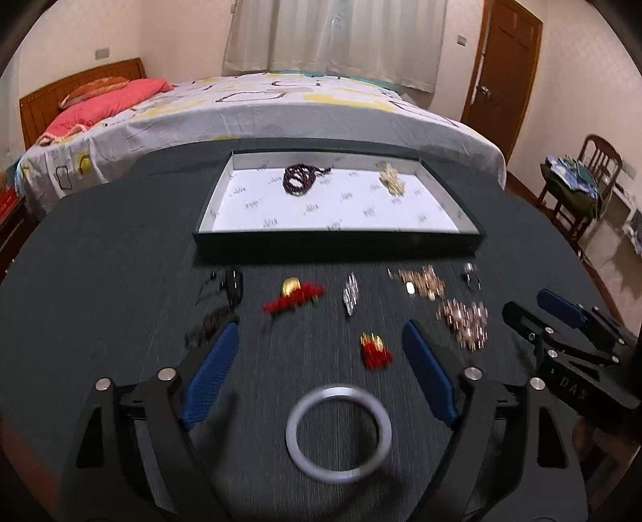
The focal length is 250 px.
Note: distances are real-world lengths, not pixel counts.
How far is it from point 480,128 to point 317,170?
2.35 m

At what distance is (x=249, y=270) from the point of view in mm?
228

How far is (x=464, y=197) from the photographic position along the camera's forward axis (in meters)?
0.40

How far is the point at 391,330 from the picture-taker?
197mm

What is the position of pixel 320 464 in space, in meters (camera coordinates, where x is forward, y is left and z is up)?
(0.119, 0.001, -0.132)

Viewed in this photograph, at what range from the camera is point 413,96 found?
5.384 feet

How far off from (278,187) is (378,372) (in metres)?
0.27

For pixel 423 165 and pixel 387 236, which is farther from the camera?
pixel 423 165

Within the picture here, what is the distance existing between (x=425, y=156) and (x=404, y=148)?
56 mm

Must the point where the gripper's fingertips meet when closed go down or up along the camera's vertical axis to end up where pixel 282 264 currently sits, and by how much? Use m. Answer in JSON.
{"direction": "up", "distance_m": 0.030}

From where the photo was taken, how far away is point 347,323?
0.653ft

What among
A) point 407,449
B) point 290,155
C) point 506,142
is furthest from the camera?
point 506,142

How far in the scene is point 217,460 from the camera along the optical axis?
0.363ft

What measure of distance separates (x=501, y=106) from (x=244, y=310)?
2.71 meters

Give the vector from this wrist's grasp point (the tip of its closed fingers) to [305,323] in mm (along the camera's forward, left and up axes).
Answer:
(66, 12, -17)

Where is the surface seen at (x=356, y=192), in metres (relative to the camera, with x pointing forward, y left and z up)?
(0.344, -0.051, 0.095)

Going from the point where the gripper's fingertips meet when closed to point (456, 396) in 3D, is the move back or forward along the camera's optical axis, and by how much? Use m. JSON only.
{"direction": "back", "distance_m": 0.067}

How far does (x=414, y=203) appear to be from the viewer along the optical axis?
13.51 inches

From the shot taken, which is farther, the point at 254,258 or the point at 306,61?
the point at 306,61

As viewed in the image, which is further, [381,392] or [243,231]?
[243,231]

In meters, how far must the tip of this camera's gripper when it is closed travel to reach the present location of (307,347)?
0.06

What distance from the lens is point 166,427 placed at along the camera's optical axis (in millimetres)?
47

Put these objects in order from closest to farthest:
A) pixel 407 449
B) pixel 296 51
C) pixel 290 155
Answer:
pixel 407 449 → pixel 290 155 → pixel 296 51

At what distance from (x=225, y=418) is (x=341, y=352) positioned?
100 millimetres

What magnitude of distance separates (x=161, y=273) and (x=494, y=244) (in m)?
0.43

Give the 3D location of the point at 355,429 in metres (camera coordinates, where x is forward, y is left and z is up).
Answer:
(0.138, -0.023, -0.115)

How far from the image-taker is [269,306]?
19.9cm
